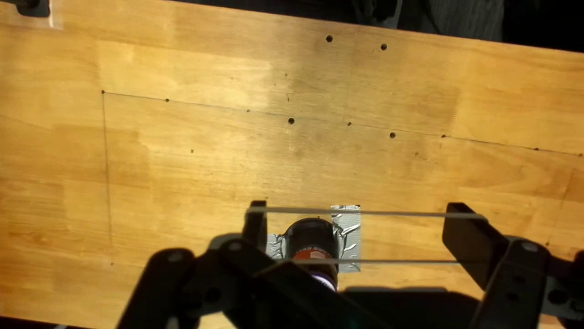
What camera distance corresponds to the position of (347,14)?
52.0 cm

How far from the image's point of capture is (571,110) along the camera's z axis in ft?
1.630

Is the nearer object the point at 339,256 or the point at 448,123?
the point at 448,123

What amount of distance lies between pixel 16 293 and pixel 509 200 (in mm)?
912

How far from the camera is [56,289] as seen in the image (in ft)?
2.108

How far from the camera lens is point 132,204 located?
580mm

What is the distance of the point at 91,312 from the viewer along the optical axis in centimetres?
64.6

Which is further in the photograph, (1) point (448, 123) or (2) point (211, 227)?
(2) point (211, 227)

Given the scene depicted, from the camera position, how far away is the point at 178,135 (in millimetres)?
539

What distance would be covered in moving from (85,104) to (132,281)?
0.325 meters

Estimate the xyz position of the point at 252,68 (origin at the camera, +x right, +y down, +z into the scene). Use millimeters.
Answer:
(-60, -147, 505)

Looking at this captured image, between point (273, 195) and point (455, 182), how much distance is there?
293mm

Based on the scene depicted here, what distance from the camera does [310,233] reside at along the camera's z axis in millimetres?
531

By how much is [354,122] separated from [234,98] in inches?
7.44

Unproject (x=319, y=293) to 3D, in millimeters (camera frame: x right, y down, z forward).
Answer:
(7, 33, 86)

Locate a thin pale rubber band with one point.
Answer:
[392,213]

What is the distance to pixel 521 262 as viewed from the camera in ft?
0.338

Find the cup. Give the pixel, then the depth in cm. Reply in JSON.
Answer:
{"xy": [310, 235], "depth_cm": 52.6}

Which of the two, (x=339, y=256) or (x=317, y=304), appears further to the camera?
(x=339, y=256)
